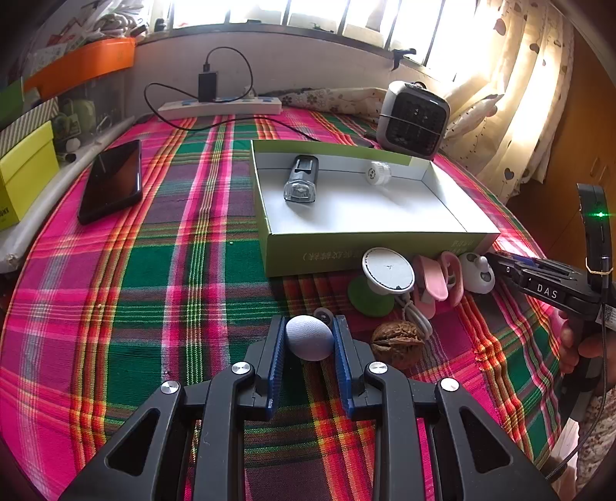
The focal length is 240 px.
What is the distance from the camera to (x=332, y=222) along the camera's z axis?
0.637 ft

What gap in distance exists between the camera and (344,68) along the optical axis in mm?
448

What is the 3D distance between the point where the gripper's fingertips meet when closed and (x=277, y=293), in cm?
2.7

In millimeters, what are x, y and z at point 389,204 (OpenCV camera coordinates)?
(86, -61, 235)

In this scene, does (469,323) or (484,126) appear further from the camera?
(484,126)

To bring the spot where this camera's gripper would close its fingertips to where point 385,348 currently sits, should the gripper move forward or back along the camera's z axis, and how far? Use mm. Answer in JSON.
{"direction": "back", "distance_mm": 20}

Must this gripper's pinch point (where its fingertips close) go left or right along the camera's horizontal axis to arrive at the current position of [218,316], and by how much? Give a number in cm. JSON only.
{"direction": "left", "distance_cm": 5.1}

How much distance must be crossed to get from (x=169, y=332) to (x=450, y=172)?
0.50 metres

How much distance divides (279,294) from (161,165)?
0.22m

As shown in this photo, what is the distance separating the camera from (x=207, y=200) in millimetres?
190

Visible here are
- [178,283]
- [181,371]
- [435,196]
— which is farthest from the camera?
[435,196]

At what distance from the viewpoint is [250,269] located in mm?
152

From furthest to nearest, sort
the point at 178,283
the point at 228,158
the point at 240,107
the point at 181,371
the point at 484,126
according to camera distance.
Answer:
the point at 484,126 > the point at 240,107 > the point at 228,158 > the point at 178,283 > the point at 181,371

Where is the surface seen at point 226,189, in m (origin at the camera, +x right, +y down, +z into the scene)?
(-0.075, -0.068, 0.204)

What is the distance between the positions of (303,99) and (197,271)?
1.654 ft

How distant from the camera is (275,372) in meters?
0.08

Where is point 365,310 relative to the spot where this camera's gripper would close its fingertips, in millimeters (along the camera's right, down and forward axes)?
(36, -5, 10)

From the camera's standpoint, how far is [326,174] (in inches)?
9.76

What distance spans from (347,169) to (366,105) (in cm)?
35.2

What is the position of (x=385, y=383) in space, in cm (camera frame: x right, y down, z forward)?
(2.6, 4.0, 6.9)

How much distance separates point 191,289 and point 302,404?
0.304 feet

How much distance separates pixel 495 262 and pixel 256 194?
0.23m

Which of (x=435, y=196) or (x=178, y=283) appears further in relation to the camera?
(x=435, y=196)

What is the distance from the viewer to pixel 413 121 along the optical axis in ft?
1.03

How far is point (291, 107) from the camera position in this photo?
1.546ft

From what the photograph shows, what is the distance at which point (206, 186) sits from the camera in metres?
0.20
